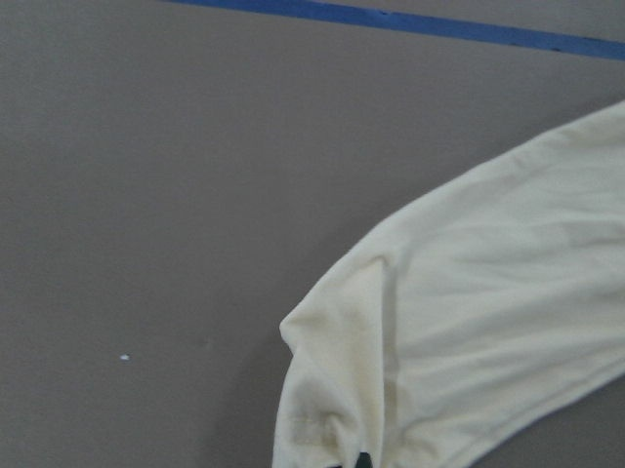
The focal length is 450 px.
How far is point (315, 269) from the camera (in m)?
0.198
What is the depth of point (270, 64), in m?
0.213
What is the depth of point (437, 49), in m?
0.221
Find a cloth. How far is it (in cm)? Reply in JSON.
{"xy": [470, 319], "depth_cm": 19.3}
